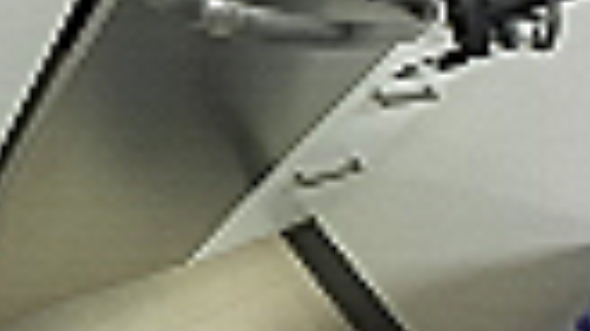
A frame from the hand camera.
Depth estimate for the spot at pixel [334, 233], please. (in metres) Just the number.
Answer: 1.72
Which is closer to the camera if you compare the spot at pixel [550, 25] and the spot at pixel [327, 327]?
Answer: spot at pixel [550, 25]
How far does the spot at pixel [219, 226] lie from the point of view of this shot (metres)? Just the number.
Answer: 1.30
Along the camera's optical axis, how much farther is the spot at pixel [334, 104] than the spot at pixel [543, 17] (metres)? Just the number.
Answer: 0.28
